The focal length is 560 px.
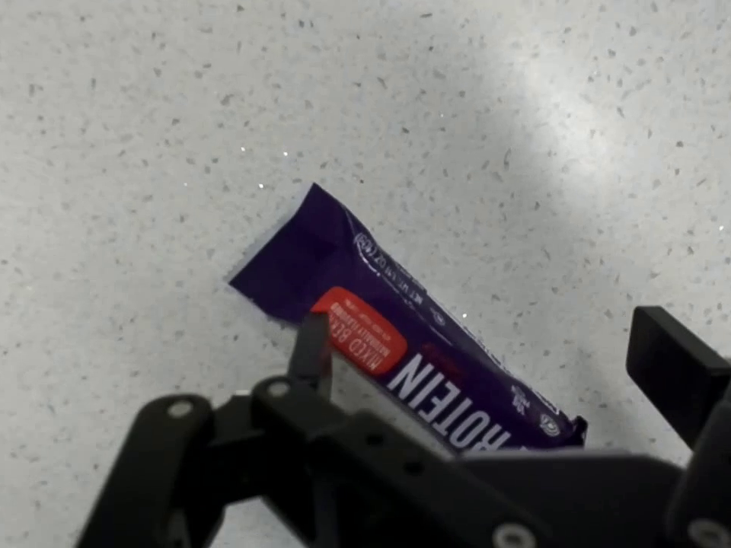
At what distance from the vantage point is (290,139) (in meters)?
0.20

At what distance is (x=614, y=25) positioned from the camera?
0.625ft

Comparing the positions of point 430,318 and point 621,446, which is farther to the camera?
point 621,446

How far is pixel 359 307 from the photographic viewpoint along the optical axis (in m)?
0.19

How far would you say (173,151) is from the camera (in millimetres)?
202

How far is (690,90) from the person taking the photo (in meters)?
0.20

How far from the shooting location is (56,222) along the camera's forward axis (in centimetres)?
20.8

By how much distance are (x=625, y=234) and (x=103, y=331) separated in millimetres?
201

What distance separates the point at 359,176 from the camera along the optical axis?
203 mm

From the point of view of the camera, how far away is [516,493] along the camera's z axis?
8.5 cm

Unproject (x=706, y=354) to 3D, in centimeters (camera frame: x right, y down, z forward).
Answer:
(7.9, 1.9, 12.7)

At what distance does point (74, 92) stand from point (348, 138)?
0.10 meters

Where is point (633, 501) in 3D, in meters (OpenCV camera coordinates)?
(0.040, 0.034, 0.083)

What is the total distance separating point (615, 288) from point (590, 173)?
4.5 cm

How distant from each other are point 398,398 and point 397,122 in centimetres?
9.9

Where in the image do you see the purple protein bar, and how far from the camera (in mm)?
(426, 335), 196 mm
